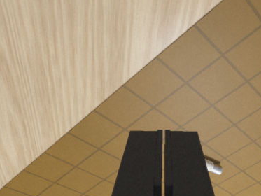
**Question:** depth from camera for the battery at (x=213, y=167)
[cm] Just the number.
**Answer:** 28

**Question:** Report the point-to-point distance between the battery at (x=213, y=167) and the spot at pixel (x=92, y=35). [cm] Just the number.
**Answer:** 19

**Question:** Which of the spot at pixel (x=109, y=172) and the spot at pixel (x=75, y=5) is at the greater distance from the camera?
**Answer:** spot at pixel (x=109, y=172)

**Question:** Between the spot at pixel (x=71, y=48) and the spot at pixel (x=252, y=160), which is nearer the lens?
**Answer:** spot at pixel (x=71, y=48)

